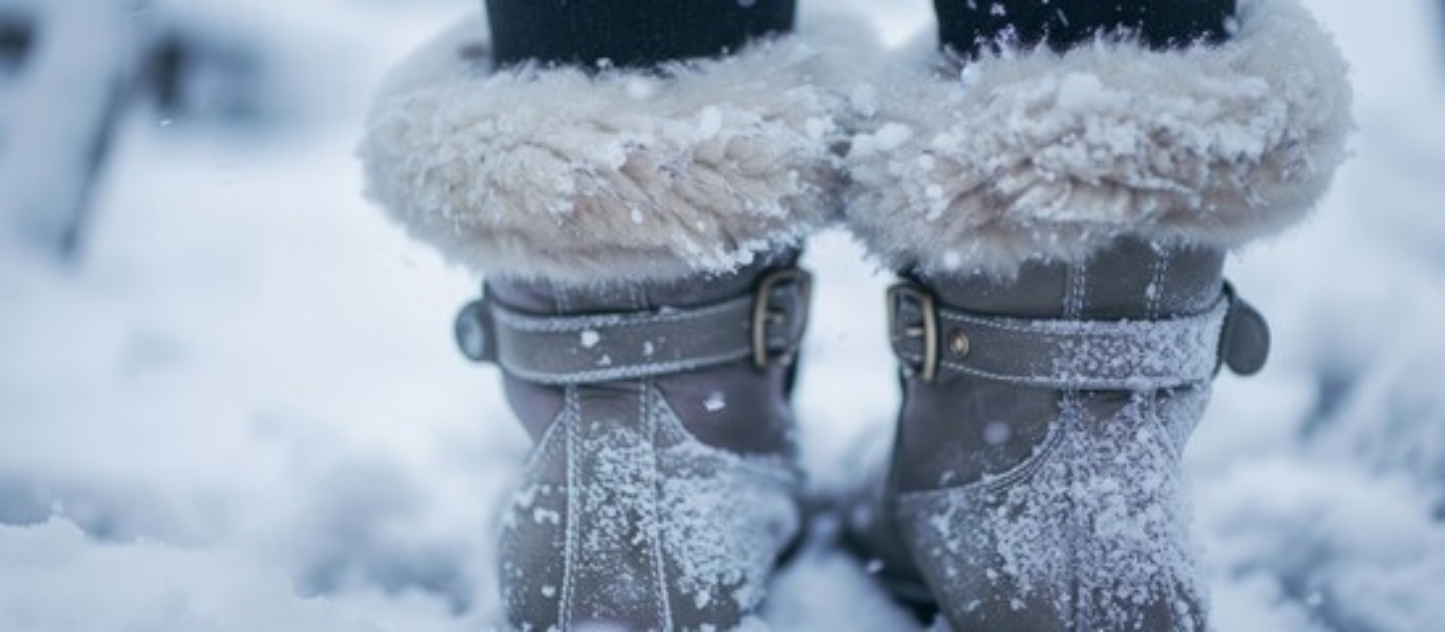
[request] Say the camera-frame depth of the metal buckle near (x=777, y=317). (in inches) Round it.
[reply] Around 26 inches.
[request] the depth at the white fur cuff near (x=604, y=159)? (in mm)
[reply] Around 594 millimetres.
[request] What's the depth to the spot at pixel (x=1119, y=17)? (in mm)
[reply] Around 590 millimetres.
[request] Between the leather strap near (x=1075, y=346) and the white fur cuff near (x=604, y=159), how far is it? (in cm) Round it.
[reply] Around 15 centimetres.
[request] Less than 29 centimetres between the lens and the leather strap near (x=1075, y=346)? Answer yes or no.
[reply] No.
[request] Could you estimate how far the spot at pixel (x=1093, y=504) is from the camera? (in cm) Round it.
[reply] Around 60 centimetres.
